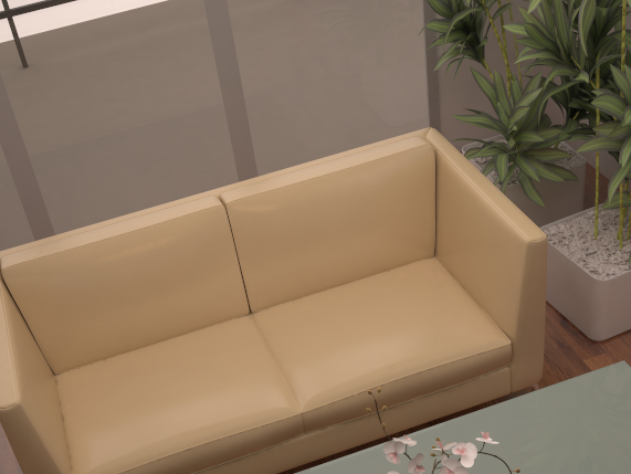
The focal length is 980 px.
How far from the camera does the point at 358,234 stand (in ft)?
11.8

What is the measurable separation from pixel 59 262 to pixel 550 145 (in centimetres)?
209

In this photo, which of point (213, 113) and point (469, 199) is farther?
point (213, 113)

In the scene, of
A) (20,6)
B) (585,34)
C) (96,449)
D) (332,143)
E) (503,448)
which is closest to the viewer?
(503,448)

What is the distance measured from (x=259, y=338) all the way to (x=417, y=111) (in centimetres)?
191

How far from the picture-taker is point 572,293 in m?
3.87

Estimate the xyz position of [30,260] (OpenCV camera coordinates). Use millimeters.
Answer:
(-971, 79, 3289)

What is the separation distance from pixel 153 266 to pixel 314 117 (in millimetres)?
1635

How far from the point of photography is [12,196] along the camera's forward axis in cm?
444

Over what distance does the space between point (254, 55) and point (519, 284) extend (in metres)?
1.88

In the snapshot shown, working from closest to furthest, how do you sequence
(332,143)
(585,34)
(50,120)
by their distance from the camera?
1. (585,34)
2. (50,120)
3. (332,143)

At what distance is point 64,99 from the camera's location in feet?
14.1

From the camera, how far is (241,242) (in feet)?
11.5

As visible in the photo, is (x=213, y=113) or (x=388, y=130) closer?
(x=213, y=113)

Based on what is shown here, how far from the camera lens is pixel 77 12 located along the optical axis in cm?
413

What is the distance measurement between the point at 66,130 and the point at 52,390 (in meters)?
1.49

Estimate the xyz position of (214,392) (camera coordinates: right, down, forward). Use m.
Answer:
(-0.34, 0.52, 3.24)

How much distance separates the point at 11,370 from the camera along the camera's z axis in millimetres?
2879

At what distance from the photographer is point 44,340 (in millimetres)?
3396

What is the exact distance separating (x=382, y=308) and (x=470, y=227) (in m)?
0.42

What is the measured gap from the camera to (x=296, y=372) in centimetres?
330

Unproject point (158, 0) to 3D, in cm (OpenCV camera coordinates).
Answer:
(-67, -101, 423)
